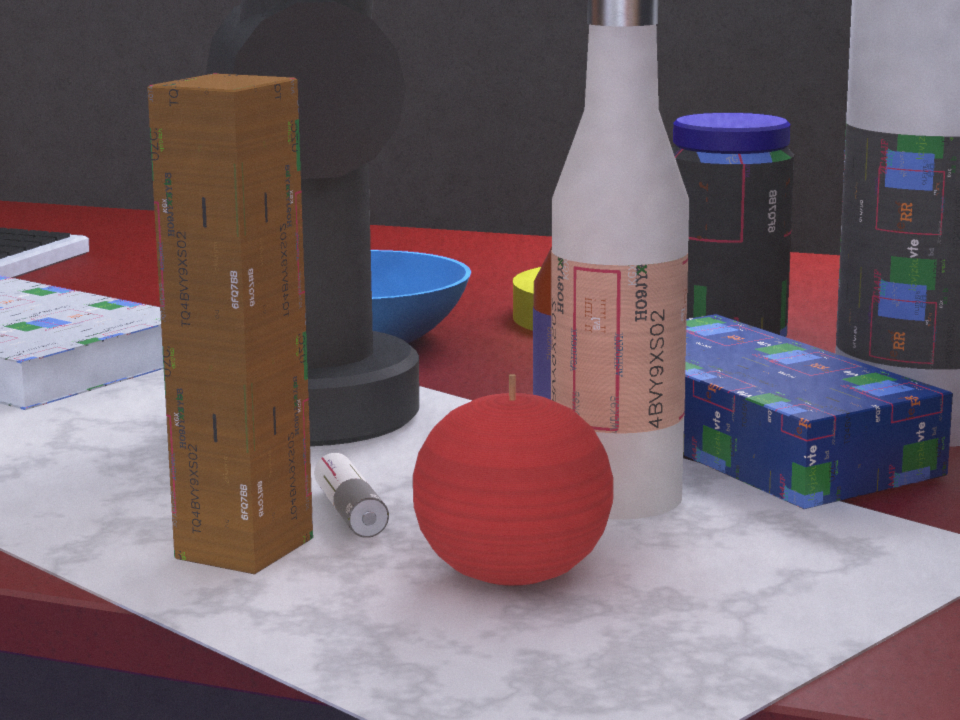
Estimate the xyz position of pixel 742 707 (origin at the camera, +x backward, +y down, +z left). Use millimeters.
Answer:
(-615, 119, -90)

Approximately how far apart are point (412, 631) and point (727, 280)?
1.409 ft

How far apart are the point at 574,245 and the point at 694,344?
0.171m

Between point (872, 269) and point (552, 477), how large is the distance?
27.4 centimetres

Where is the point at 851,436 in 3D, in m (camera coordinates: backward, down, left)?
(-0.806, 0.034, -0.167)

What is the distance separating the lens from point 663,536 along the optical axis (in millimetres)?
772

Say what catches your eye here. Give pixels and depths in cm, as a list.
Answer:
- box [232,316]: 70.6 cm

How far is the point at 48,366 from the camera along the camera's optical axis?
96.9cm

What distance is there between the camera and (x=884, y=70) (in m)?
0.856

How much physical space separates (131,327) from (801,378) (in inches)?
15.35

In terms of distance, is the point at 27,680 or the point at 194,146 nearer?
the point at 194,146

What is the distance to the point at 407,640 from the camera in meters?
0.670

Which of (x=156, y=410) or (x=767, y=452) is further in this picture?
(x=156, y=410)

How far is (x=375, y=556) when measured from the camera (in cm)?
75.2

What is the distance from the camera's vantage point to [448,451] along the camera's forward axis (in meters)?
0.694

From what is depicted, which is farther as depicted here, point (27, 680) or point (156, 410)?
point (27, 680)

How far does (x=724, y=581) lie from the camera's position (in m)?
0.723

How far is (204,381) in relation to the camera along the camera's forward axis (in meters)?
0.720
